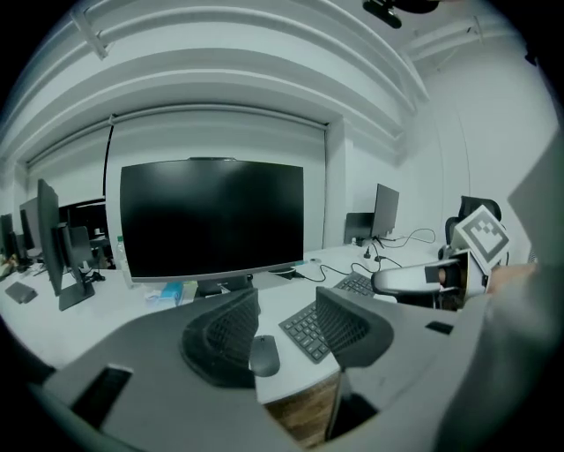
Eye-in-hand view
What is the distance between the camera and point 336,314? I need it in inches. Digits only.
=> 2.7
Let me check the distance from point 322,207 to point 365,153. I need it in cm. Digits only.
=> 62.9
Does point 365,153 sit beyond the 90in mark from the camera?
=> No.
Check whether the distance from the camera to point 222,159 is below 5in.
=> No.
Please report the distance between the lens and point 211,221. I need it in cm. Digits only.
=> 31.5
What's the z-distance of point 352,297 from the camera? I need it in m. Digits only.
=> 0.071
